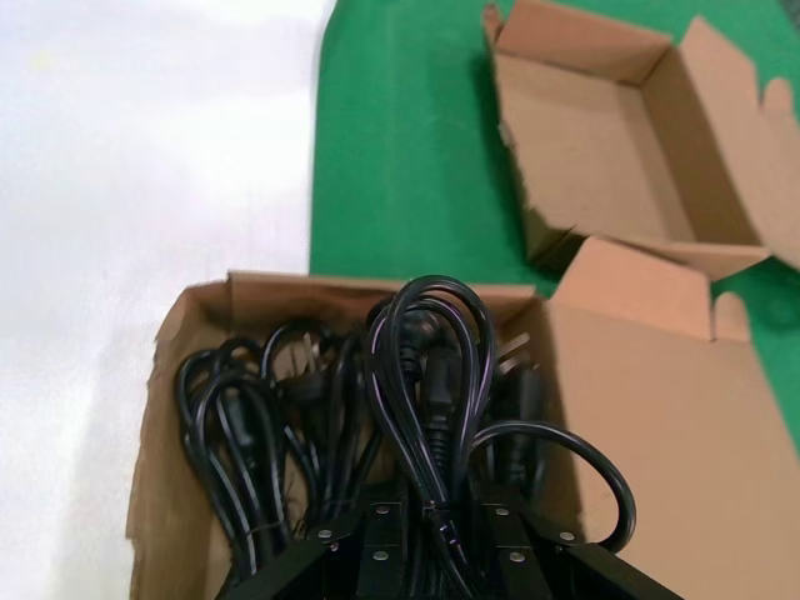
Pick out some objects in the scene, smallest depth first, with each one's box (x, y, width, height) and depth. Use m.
1. brown cardboard box: [128, 239, 672, 361], 0.320 m
2. brown cardboard box: [484, 0, 316, 279], 0.477 m

